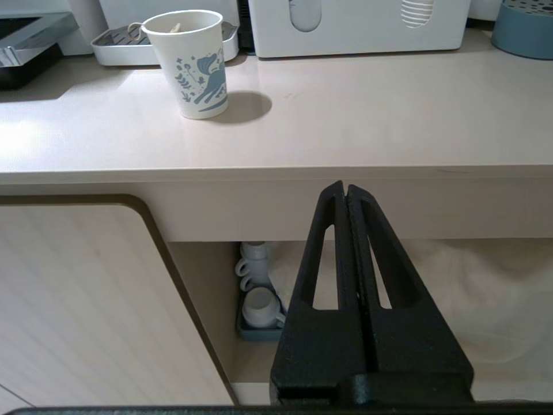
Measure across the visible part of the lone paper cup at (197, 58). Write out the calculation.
Physical size ≈ 6.2 cm
Edges: (165, 75), (222, 47)
Size in pixels = sqrt((222 - 165)^2 + (75 - 47)^2) = 64 px
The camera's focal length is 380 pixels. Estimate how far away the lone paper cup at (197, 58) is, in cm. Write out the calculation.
Distance = focal length * physical size / size in pixels = 380 * 6.2 / 64 = 36.8 cm
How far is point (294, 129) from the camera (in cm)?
38.0
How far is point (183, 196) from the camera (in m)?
0.37
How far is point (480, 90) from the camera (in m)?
0.44
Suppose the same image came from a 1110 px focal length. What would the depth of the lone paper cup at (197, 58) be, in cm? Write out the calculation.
Distance = focal length * physical size / size in pixels = 1110 * 6.2 / 64 = 107.5 cm
